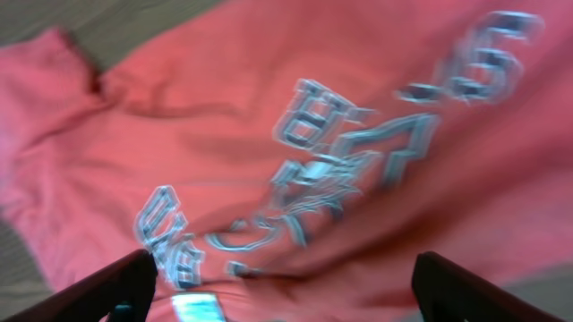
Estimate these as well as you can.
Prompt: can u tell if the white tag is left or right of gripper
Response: left

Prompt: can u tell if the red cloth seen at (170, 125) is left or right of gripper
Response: left

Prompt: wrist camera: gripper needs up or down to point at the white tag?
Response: down

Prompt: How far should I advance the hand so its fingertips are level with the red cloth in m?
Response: 0.161

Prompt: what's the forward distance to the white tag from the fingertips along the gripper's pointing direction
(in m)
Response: 0.100

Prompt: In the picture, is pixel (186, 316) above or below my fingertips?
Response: below

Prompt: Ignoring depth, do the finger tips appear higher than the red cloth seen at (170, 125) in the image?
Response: no

